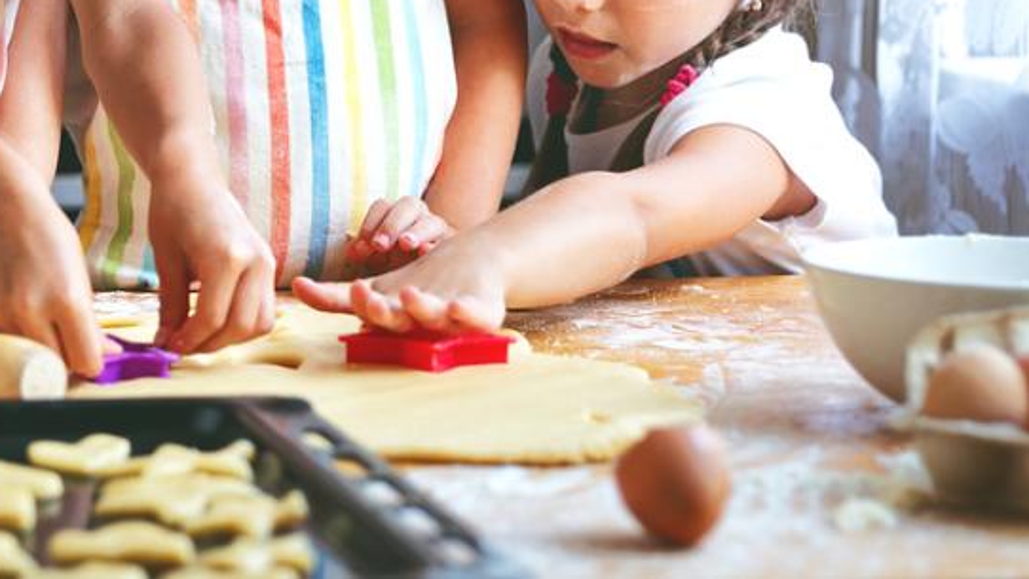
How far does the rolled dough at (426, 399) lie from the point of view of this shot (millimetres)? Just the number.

1460

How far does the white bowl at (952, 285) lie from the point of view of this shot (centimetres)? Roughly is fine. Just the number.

142

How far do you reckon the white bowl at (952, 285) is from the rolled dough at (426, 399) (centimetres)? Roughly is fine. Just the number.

22

